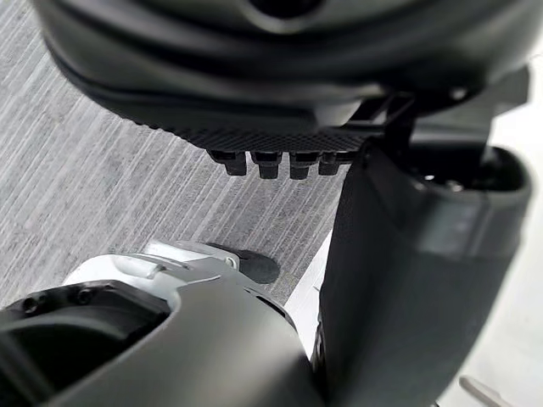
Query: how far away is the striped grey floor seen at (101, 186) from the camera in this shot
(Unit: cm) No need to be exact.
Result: approx. 56 centimetres
